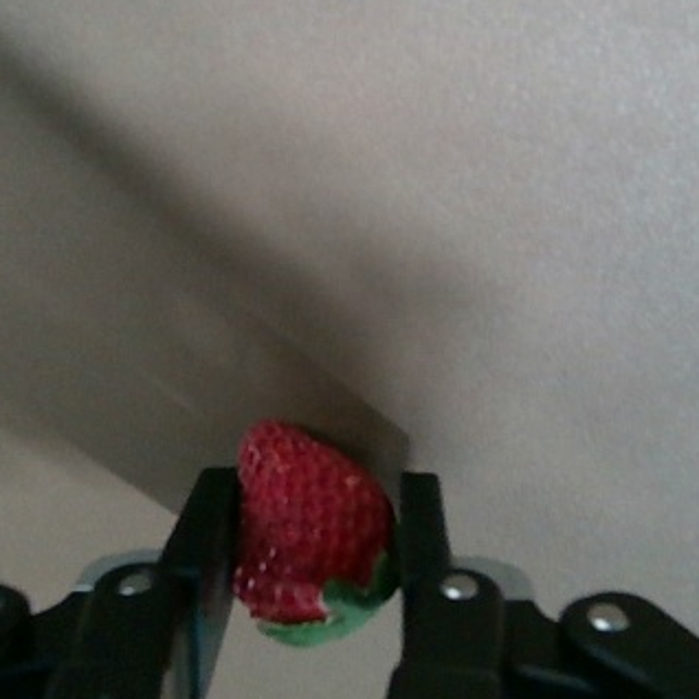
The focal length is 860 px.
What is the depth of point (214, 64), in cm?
13.3
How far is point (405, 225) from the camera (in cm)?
14.2
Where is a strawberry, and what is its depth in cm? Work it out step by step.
Pixel: (313, 572)
Opposite edges: (311, 645), (319, 443)
Size in pixels = sqrt((319 - 311)^2 + (645 - 443)^2) = 202 px
Real size ≈ 3.3 cm
Depth = focal length * real size / size in pixels = 860 * 3.3 / 202 = 14.0 cm
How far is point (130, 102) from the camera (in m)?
0.135
